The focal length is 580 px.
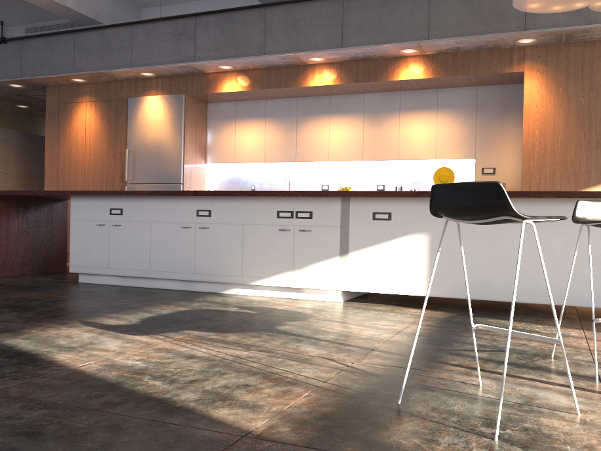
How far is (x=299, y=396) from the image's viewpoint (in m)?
2.24

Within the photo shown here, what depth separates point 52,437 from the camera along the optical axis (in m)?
1.79

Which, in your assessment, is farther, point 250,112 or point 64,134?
point 64,134

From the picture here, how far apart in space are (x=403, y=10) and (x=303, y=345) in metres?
4.60

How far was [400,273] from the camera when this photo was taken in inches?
188

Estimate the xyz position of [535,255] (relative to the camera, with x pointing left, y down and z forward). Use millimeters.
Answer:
(-1800, 228, 4368)

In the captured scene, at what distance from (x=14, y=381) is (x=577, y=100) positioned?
5.93m

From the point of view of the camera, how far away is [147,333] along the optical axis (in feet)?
11.3

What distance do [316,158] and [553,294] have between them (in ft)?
14.0

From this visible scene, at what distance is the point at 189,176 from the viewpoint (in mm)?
8302

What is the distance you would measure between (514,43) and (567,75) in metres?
0.67

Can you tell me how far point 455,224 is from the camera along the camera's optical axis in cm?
461

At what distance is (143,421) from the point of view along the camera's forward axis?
1935 millimetres

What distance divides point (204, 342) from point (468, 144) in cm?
500

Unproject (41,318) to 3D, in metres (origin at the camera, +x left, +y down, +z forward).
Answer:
(1.72, 0.62, 3.94)

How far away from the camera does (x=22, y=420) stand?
1.94 metres

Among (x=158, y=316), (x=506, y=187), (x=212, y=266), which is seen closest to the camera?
(x=158, y=316)

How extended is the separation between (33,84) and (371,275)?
6781 mm

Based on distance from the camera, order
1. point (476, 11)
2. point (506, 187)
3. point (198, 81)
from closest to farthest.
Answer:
1. point (476, 11)
2. point (506, 187)
3. point (198, 81)

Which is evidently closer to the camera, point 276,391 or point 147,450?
point 147,450

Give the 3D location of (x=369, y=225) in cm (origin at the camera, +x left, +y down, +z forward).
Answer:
(-58, 0, 490)

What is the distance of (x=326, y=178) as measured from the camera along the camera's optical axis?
8161 millimetres

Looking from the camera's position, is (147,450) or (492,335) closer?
(147,450)
